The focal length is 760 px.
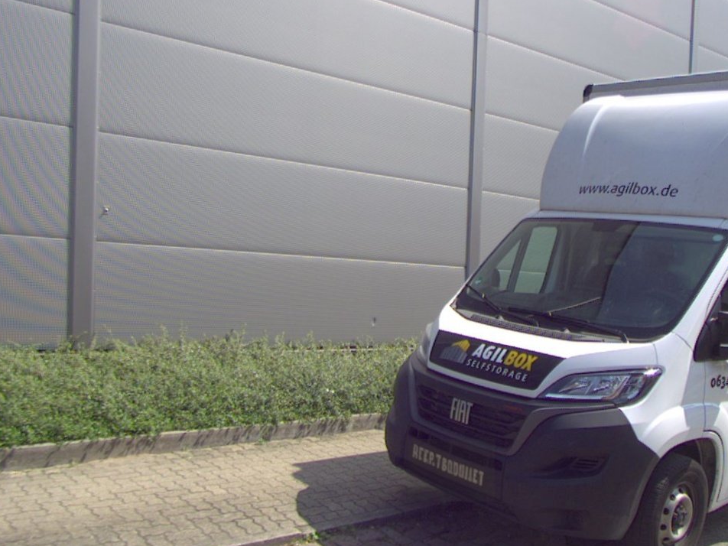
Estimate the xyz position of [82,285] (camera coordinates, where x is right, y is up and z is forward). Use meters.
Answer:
(-2.64, -0.12, 7.27)

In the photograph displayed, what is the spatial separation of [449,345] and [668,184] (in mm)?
1838

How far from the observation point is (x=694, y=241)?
5724mm

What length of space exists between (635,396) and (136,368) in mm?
4515

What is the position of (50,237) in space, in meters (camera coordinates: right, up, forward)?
(-2.88, 0.31, 7.17)

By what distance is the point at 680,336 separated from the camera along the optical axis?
166 inches

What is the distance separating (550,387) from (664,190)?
5.68 ft

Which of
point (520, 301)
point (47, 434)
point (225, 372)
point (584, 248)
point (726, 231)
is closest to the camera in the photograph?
point (726, 231)

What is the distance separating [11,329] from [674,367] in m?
5.65

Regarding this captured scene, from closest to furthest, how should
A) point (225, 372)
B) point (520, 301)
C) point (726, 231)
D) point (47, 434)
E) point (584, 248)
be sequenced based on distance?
point (726, 231) → point (520, 301) → point (47, 434) → point (584, 248) → point (225, 372)

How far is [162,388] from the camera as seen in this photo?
21.8 feet

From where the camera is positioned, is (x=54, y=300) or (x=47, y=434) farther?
(x=54, y=300)

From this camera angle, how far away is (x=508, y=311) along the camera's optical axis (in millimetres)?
5046

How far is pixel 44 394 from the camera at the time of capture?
240 inches

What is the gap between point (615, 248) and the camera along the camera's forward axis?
6289 millimetres

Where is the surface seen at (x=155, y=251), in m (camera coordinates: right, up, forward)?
(-2.06, 0.20, 7.70)

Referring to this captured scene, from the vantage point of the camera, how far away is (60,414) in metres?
5.94

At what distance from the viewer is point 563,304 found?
16.2ft

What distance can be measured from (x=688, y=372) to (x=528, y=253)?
2058mm

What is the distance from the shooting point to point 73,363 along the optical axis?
682cm

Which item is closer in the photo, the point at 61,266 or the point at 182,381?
the point at 182,381

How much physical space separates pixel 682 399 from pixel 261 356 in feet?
15.5

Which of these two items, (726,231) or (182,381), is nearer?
(726,231)
